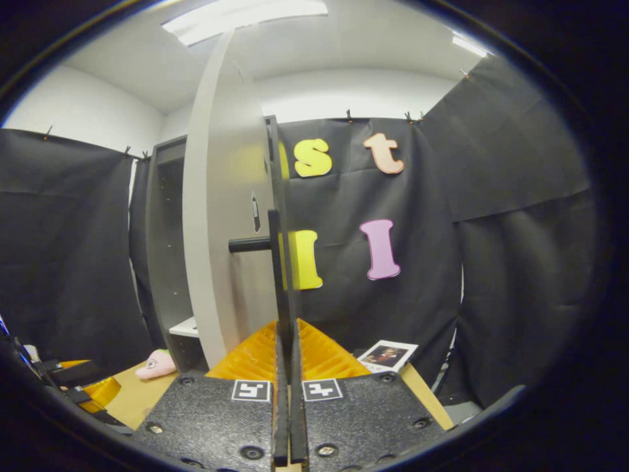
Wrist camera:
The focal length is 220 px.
Which of point column 366, row 118 or point column 442, row 310 is the shorter distance from the camera?
=> point column 442, row 310
Report the point-to-point distance between point column 347, row 120 and point column 442, row 310. Roughly is fine.
=> about 1168 millimetres
Estimate depth: point column 119, row 177. Roughly is fine.
=> about 709 millimetres
